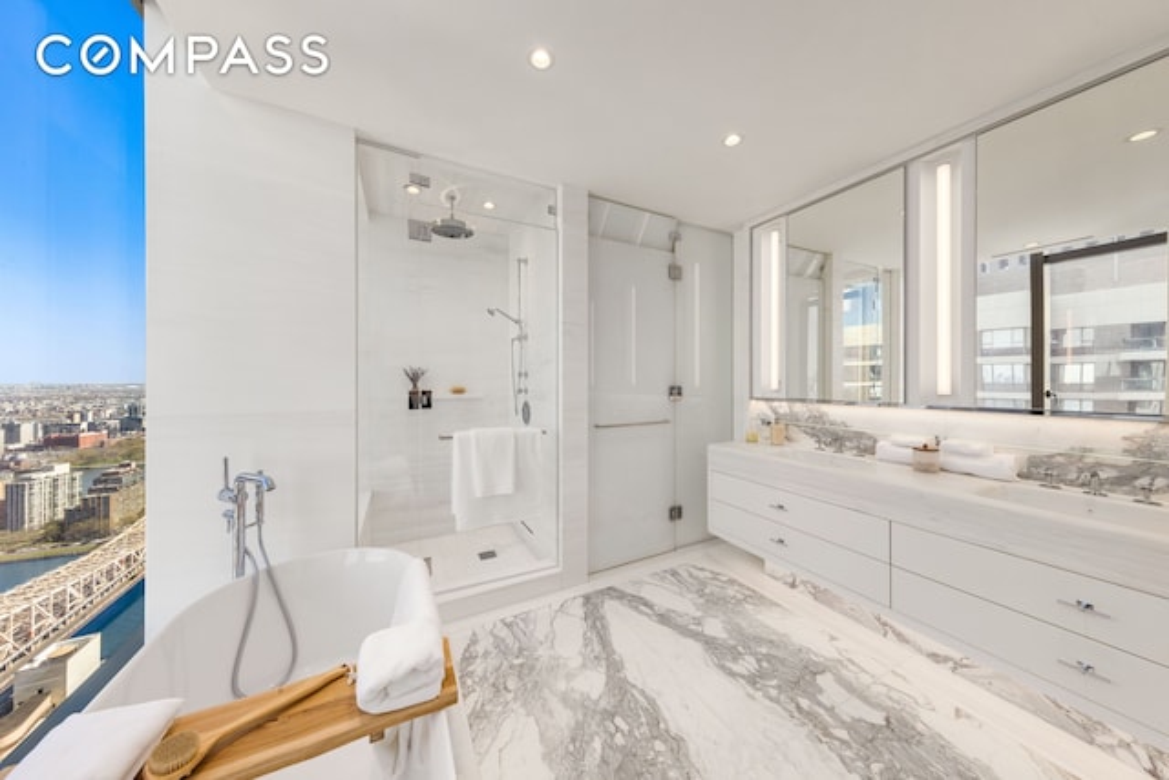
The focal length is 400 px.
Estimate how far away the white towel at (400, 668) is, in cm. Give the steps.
Edges: (399, 624), (399, 710)
Physical size ≈ 21.3 cm
Size in pixels = 710 − 624 = 86 px
Depth = focal length × physical size / size in pixels = 400 × 21.3 / 86 = 99.1 cm
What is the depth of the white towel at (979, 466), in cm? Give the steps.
Edges: (941, 465), (1018, 467)
Physical size ≈ 36.0 cm
Size in pixels = √((1018 − 941)² + (467 − 465)²) = 77 px
Depth = focal length × physical size / size in pixels = 400 × 36.0 / 77 = 187.0 cm
